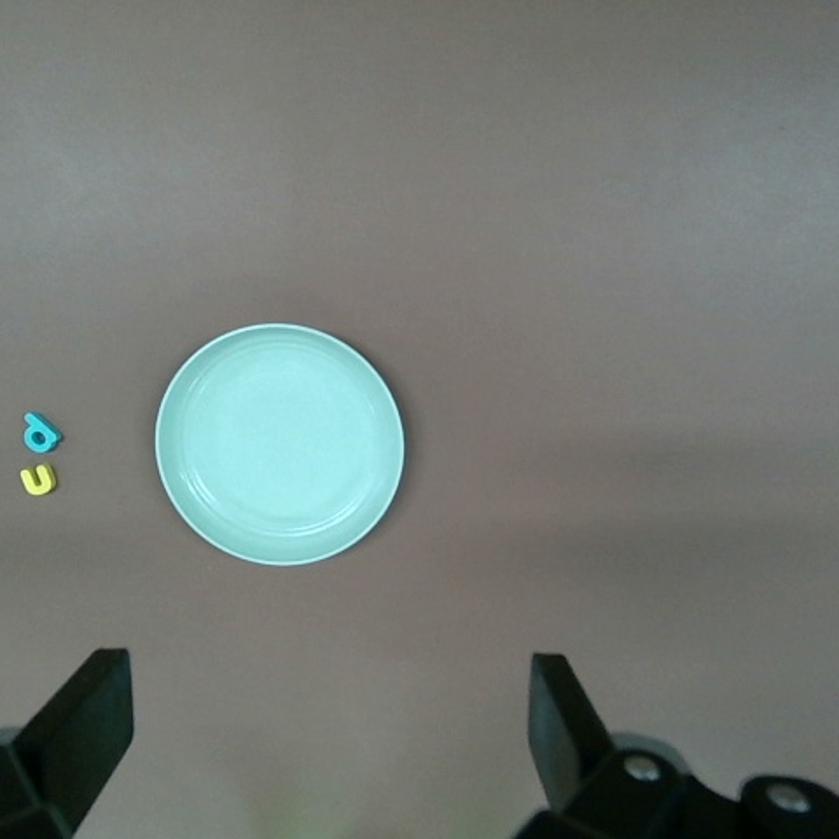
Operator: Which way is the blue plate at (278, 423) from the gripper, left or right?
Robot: Left, judging by the image.
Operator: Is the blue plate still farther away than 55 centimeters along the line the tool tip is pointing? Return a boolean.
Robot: False
